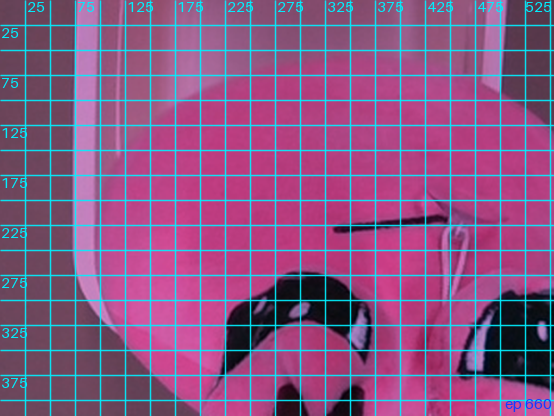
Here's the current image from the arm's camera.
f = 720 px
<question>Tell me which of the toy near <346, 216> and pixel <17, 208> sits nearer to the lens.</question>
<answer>The toy near <346, 216> is nearer.</answer>
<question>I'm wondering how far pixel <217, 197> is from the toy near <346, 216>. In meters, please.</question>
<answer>About 0.039 m apart.</answer>
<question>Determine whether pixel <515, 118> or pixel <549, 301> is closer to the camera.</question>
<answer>Pixel <549, 301> sits closer.</answer>
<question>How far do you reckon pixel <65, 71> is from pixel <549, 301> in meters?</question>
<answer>About 0.445 m, straight-line.</answer>
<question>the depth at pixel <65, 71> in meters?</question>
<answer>Its depth is about 0.541 m.</answer>
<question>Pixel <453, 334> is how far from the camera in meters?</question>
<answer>0.174 m.</answer>
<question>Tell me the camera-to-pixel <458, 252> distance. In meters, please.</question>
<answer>It's 0.196 m away.</answer>
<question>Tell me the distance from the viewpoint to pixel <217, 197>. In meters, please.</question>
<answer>Its depth is about 0.218 m.</answer>
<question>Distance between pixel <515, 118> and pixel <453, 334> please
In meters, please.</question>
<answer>Approximately 0.097 m.</answer>
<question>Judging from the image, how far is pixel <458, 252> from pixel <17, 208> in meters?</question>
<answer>Approximately 0.440 m.</answer>
